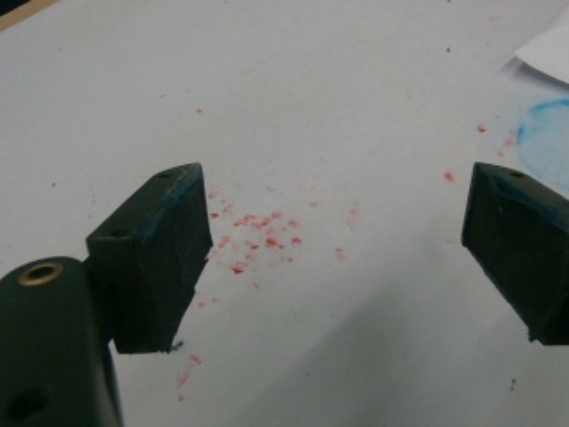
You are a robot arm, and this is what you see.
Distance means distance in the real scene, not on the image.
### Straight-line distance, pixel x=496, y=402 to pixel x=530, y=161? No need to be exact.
About 9 cm

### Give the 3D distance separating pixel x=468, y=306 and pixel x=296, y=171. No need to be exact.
About 9 cm

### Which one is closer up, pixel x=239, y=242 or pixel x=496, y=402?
Pixel x=496, y=402

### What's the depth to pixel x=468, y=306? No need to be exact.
About 12 cm

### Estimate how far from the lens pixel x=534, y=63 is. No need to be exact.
About 17 cm

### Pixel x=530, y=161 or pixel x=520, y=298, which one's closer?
Pixel x=520, y=298

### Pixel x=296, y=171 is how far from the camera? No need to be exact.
About 17 cm

